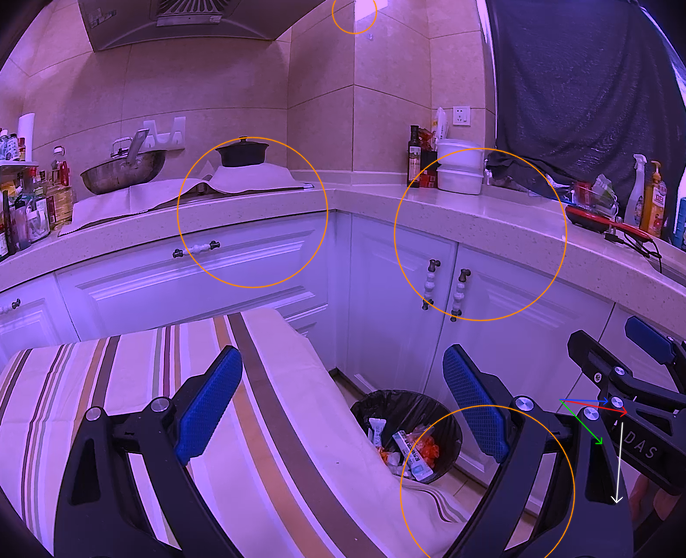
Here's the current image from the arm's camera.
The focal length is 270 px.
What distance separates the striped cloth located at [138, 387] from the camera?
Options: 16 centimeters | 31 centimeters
31 centimeters
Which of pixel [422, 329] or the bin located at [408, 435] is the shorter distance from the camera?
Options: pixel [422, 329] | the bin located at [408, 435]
the bin located at [408, 435]
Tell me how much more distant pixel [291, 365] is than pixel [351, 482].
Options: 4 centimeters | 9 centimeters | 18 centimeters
18 centimeters
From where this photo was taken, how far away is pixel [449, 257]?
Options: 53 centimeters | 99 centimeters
53 centimeters
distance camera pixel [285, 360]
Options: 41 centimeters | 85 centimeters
41 centimeters
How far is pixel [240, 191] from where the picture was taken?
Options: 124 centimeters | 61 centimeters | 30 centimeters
61 centimeters
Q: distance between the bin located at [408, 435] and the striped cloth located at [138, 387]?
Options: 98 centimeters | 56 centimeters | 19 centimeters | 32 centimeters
56 centimeters
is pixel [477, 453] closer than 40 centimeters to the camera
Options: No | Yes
No
